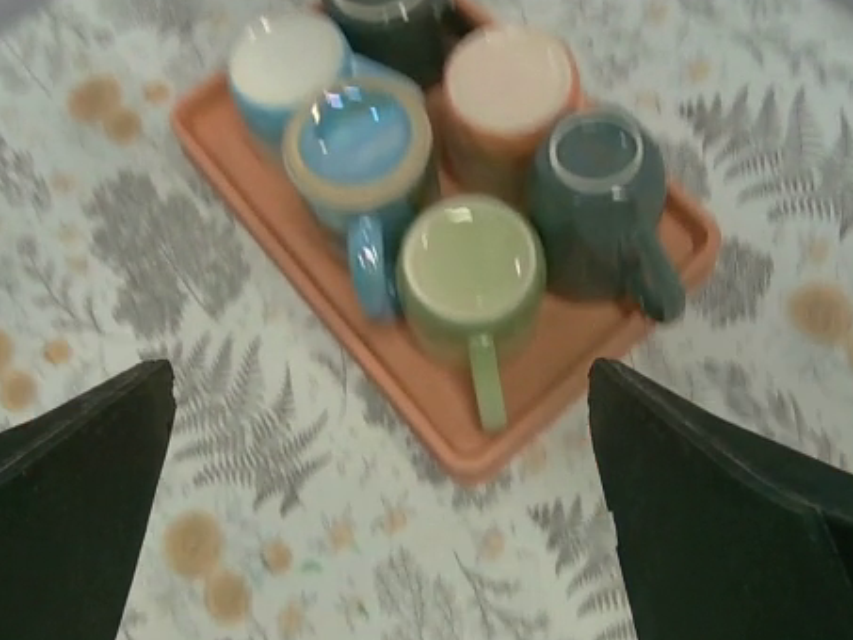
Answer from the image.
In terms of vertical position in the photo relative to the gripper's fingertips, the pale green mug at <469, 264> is further up.
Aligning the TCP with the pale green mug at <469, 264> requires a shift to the right.
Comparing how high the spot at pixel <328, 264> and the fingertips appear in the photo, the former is higher.
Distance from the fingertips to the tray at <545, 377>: 331 millimeters.
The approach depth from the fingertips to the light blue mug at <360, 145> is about 235 millimeters.
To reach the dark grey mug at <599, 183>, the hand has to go right.
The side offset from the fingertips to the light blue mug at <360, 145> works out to 13 millimeters left.
